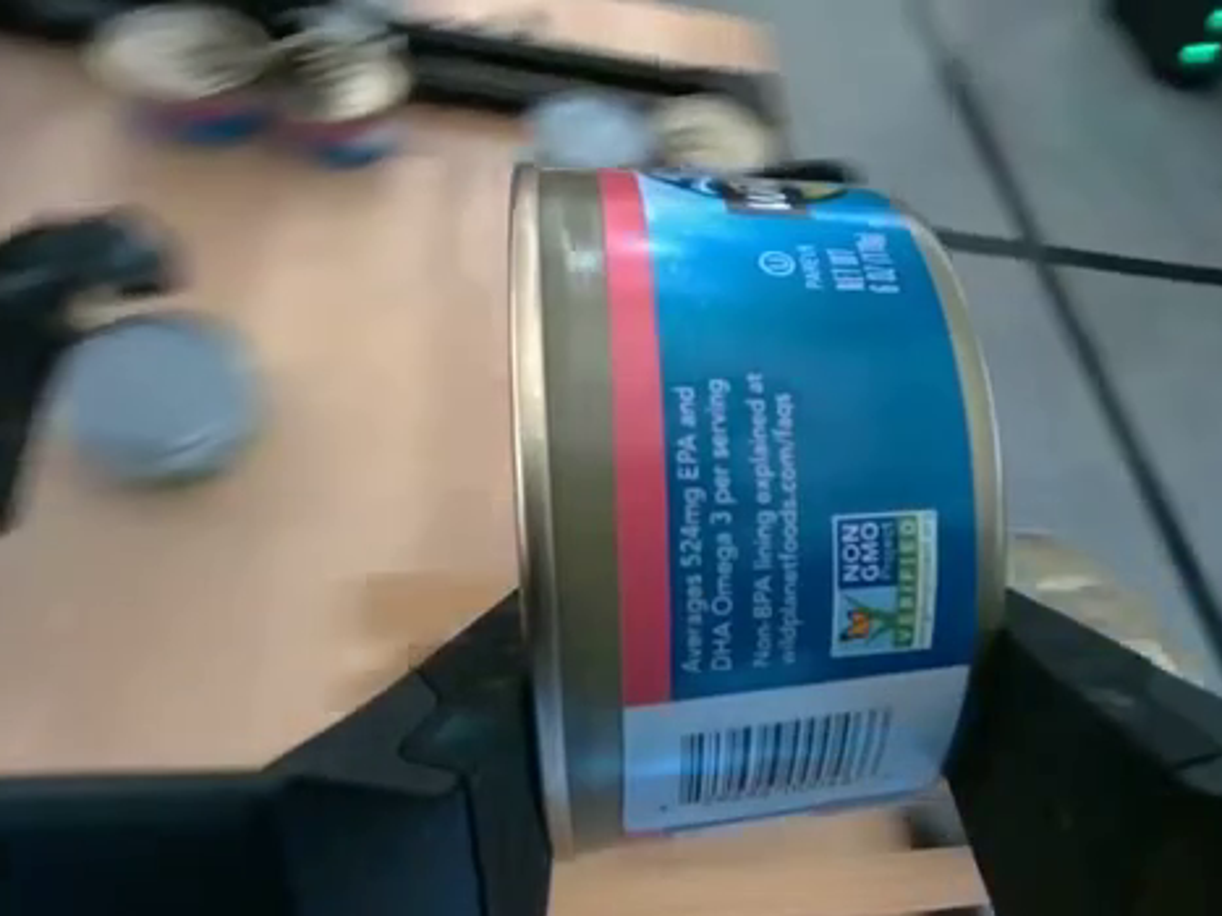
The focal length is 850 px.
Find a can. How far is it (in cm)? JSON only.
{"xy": [760, 482], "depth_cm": 7.5}
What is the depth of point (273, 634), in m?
0.394
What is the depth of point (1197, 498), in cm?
182.4
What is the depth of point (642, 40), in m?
0.764
